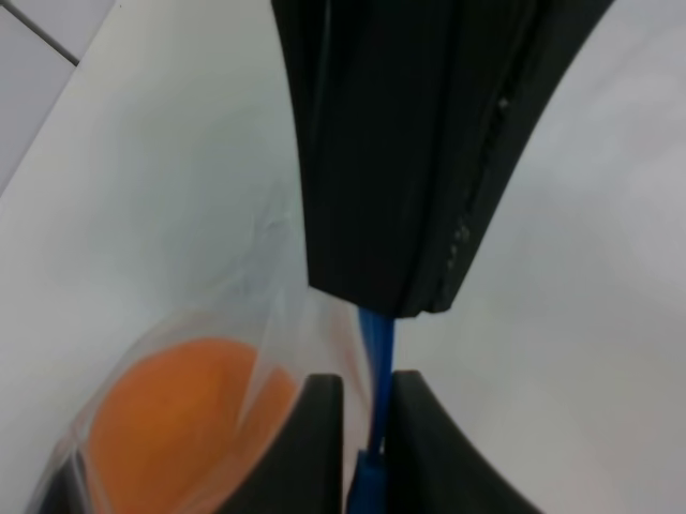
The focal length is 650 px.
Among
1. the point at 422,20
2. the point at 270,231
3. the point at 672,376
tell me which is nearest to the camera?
the point at 422,20

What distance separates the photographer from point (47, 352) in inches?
14.74

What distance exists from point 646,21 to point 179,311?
0.265 metres

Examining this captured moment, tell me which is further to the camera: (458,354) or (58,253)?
(58,253)

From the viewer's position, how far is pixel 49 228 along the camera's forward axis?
1.393 feet

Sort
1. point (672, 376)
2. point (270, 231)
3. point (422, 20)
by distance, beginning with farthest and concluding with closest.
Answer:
point (270, 231)
point (672, 376)
point (422, 20)

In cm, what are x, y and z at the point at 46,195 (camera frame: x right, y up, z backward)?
(-19.8, 3.9, -44.2)

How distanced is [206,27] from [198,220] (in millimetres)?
151

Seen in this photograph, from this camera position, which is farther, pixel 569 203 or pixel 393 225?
pixel 569 203

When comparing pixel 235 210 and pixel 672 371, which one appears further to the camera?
pixel 235 210

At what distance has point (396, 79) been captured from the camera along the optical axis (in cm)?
9.4

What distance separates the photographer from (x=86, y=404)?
34.2 centimetres

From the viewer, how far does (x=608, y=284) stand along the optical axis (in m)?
0.258

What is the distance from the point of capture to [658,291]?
0.248 m

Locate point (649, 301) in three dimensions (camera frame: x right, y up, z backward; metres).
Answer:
(0.116, -0.018, -0.249)

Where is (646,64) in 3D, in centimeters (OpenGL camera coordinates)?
(13.5, 8.3, -29.1)

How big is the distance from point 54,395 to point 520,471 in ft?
0.819

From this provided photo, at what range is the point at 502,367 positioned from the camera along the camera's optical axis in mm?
262

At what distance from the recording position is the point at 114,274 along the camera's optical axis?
0.377m

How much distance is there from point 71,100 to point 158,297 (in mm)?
207

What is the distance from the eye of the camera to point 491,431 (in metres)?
0.253

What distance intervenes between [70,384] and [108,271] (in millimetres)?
67

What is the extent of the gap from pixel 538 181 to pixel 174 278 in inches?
7.64
